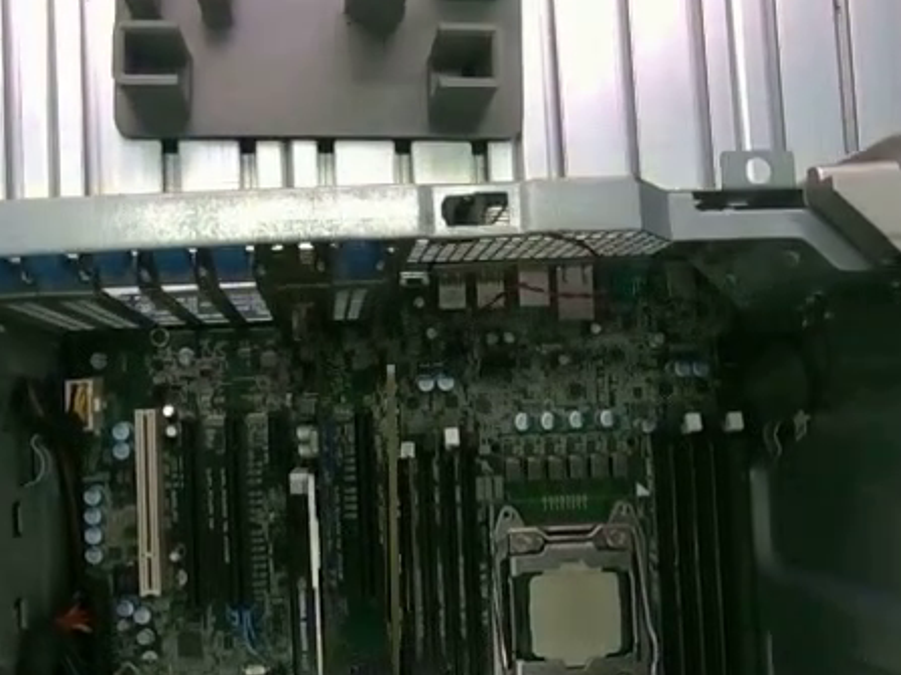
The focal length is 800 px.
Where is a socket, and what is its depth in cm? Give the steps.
Pixel: (571, 613)
Endpoints: (491, 615), (650, 598)
Size in the image = sqrt((650 - 491)^2 + (615 - 598)^2) = 160 px
True size: about 7.6 cm
Distance from the camera = focal length * true size / size in the image = 800 * 7.6 / 160 = 38.0 cm
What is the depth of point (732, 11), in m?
0.419
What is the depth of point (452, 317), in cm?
38.6
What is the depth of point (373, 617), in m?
0.381
